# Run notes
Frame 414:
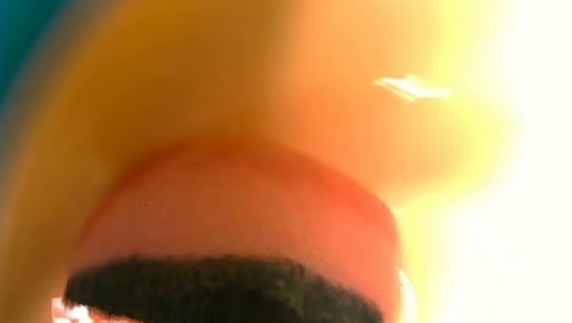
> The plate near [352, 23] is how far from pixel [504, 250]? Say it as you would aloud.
five centimetres
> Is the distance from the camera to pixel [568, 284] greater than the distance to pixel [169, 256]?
yes
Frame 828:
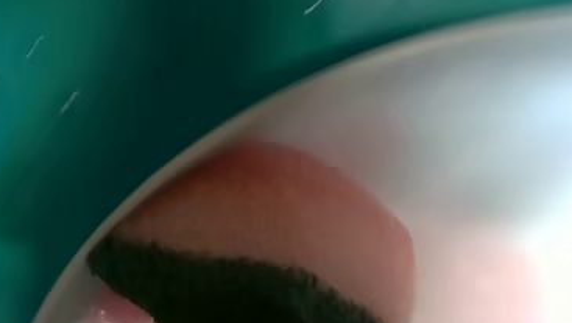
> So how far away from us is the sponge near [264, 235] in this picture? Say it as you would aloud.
eight centimetres
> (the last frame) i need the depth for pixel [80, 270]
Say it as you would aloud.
nine centimetres
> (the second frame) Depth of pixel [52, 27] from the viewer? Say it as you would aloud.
eight centimetres
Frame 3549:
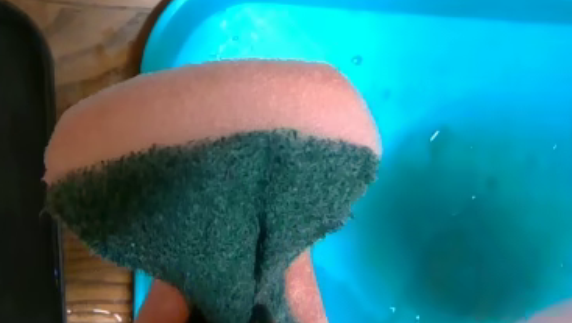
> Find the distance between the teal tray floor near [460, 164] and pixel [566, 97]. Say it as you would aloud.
six centimetres
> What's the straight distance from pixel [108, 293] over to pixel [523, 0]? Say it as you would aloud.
twenty-three centimetres
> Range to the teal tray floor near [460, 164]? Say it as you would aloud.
twenty-six centimetres
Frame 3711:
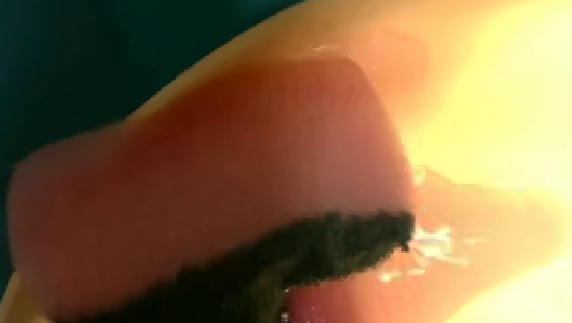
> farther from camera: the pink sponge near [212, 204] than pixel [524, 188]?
no
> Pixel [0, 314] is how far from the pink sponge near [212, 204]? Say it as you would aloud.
six centimetres
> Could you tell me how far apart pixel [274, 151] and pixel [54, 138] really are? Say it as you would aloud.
four centimetres
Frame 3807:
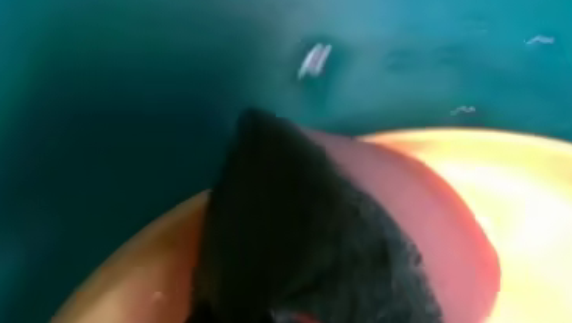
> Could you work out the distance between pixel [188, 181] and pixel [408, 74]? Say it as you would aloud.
six centimetres
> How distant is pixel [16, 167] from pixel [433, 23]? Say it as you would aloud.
ten centimetres
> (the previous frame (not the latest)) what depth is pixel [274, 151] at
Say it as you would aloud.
eight centimetres
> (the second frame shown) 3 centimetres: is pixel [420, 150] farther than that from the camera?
yes
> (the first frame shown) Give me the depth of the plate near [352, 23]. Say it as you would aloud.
eight centimetres
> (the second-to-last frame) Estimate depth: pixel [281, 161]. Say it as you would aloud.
eight centimetres
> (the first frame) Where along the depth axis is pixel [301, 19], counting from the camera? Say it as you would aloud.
eight centimetres
